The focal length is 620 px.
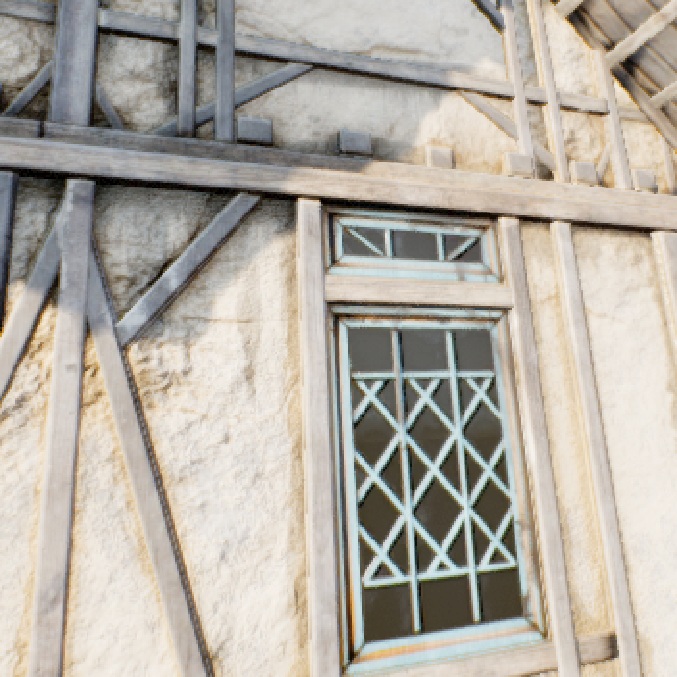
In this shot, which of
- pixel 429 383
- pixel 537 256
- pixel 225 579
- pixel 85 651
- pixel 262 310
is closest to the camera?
pixel 85 651

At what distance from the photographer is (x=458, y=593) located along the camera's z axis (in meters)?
2.54

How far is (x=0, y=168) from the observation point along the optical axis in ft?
6.99

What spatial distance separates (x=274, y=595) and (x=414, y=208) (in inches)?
64.7

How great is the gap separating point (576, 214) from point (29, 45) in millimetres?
2603

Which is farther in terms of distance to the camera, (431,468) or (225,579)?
(431,468)

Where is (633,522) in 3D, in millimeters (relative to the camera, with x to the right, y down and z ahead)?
(1319, 799, 2887)

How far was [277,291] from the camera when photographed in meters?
2.48

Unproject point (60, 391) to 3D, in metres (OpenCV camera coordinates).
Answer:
(-0.94, 0.17, 2.11)

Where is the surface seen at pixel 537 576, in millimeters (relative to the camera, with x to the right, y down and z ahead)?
(816, 953, 2674)

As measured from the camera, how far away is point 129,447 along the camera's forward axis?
85.4 inches

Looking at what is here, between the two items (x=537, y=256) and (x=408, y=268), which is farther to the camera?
(x=537, y=256)

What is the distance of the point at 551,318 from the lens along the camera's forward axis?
2.93 meters

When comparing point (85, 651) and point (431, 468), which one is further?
point (431, 468)

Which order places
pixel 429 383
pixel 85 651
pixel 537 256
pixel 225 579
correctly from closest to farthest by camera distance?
pixel 85 651, pixel 225 579, pixel 429 383, pixel 537 256

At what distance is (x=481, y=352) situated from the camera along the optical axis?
276cm

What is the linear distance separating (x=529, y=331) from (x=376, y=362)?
768 millimetres

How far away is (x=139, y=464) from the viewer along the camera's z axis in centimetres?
217

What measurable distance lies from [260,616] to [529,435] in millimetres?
1305

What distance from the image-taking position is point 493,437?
8.89 feet

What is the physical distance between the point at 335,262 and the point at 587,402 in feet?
4.35

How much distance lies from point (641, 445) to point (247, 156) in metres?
2.25

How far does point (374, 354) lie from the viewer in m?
2.58
